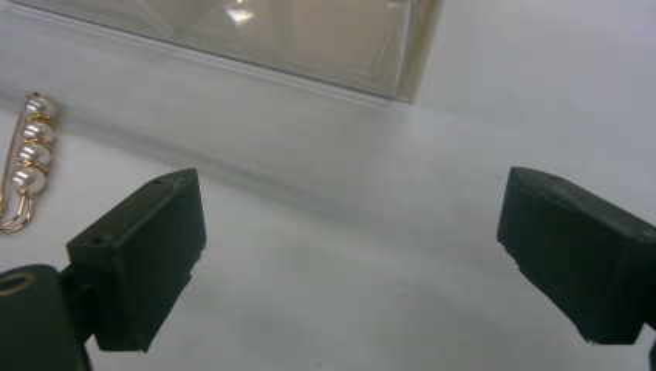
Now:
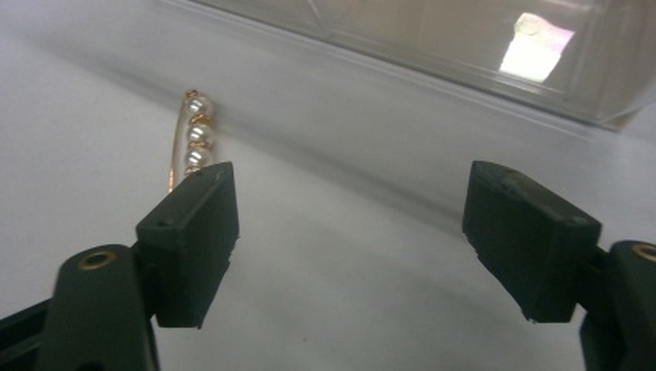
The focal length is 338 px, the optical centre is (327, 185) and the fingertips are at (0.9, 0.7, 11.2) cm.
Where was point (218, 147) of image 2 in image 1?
[60, 144]
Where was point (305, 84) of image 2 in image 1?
[150, 82]
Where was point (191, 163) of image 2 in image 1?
[22, 157]
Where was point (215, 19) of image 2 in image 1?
[67, 27]
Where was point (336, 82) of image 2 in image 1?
[179, 79]
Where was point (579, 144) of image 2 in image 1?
[382, 115]
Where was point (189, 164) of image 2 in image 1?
[20, 159]
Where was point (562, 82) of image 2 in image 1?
[368, 66]
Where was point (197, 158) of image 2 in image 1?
[29, 153]
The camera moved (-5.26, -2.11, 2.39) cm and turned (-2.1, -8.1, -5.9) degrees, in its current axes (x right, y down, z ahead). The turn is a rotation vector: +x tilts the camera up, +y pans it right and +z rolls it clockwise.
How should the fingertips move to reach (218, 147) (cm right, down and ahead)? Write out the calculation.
In image 1: (60, 144)
Lens distortion: small
Without the rotation = (60, 144) rotated by (2.1, 8.1, 5.9) degrees = (134, 113)
Disparity in x = 134 − 218 = -84 px
Pixels from centre = 134 − 327 = -193 px
Depth = (focal length × move right − pixels from centre × move ahead) ÷ disparity = (338 × (-5.26) − (-193) × 2.39) ÷ (-84) = (-1777.88 − (-461.27)) ÷ (-84) = -1316.61 ÷ (-84) = 15.7 cm
Right of the camera = (x − centre x) × depth ÷ focal length = (218 − 327) × 15.7 ÷ 338 = -5.1 cm
Down from the camera = (y − centre y) × depth ÷ focal length = (147 − 185) × 15.7 ÷ 338 = -1.8 cm
From the fingertips = (right, down, depth) − fingertips = (-5.1, -1.8, 15.7) − (0.9, 0.7, 11.2) = (-6.0, -2.5, 4.5) cm
If I closed now, would that point be between the fingertips? no
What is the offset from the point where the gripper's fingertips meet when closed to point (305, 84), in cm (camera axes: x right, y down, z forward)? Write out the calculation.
In image 1: (150, 82)
Lens distortion: small
Without the rotation = (150, 82) rotated by (2.1, 8.1, 5.9) degrees = (217, 60)
Disparity in x = 217 − 305 = -88 px
Pixels from centre = 217 − 327 = -110 px
Depth = (focal length × move right − pixels from centre × move ahead) ÷ disparity = (338 × (-5.26) − (-110) × 2.39) ÷ (-88) = (-1777.88 − (-262.9)) ÷ (-88) = -1514.98 ÷ (-88) = 17.2 cm
Right of the camera = (x − centre x) × depth ÷ focal length = (305 − 327) × 17.2 ÷ 338 = -1.1 cm
Down from the camera = (y − centre y) × depth ÷ focal length = (84 − 185) × 17.2 ÷ 338 = -5.1 cm
From the fingertips = (right, down, depth) − fingertips = (-1.1, -5.1, 17.2) − (0.9, 0.7, 11.2) = (-2.0, -5.8, 6.0) cm
If I closed now, would that point be between the fingertips? no
